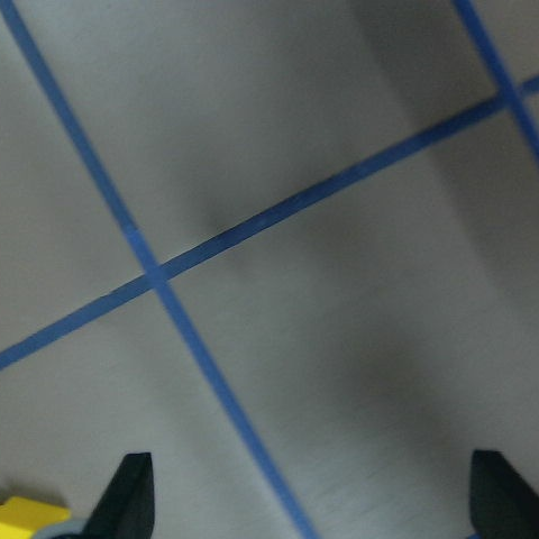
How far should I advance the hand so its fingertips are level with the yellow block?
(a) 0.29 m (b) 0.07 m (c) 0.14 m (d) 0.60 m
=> c
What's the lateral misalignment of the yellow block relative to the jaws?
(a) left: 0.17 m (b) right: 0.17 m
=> a
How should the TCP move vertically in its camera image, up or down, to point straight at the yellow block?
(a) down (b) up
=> a
